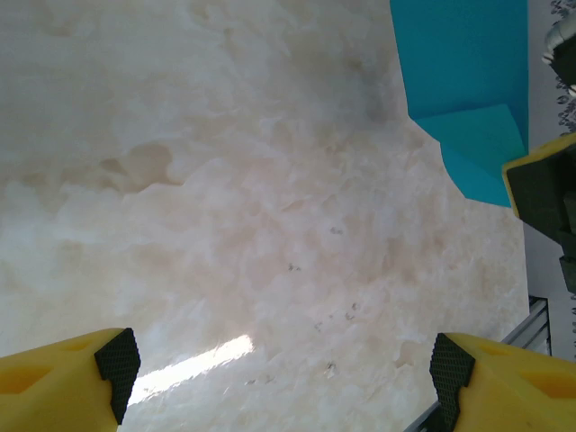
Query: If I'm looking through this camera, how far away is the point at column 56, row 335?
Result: It's 174 millimeters away.
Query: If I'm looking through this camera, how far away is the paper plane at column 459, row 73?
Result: It's 231 millimeters away.
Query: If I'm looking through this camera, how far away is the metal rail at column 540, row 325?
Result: It's 614 millimeters away.
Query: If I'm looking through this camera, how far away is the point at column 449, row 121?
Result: It's 256 millimeters away.
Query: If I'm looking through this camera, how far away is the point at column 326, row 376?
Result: It's 288 millimeters away.
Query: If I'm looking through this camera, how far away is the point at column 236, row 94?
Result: It's 241 millimeters away.
